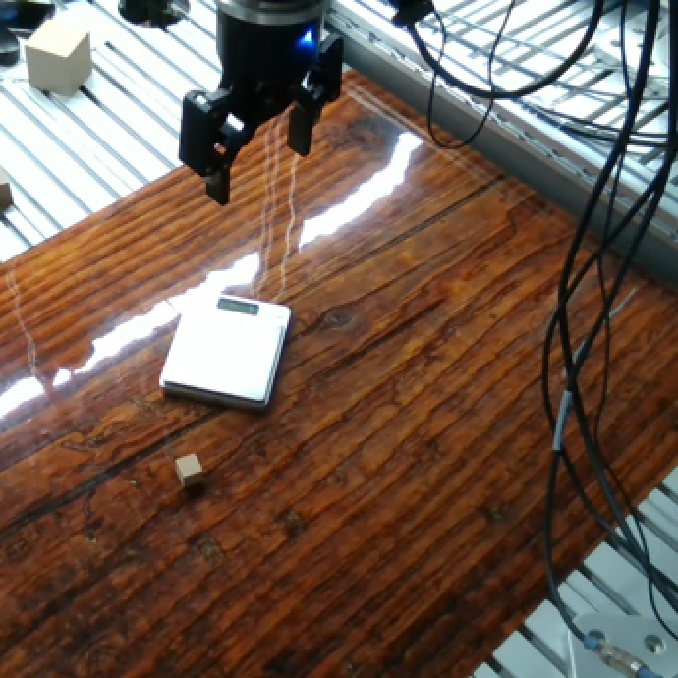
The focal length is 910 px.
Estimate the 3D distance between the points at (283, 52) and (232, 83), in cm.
4.7
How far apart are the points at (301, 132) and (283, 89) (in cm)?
7.1
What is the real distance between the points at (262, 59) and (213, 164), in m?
0.09
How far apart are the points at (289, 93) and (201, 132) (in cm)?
8.6
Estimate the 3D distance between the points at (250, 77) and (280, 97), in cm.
4.4
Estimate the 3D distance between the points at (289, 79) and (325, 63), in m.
0.05
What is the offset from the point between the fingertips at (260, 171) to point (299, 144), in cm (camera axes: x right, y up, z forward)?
3.3, 2.5, 1.1
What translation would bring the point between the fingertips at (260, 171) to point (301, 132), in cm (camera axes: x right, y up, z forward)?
3.4, 3.2, 0.1
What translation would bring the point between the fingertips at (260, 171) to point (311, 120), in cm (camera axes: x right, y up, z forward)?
4.0, 3.8, -1.4
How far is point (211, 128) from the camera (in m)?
0.65
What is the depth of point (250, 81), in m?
0.65
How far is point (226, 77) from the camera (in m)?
0.65
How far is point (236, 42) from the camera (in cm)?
61.8
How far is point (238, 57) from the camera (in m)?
0.62
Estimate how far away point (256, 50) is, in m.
0.61
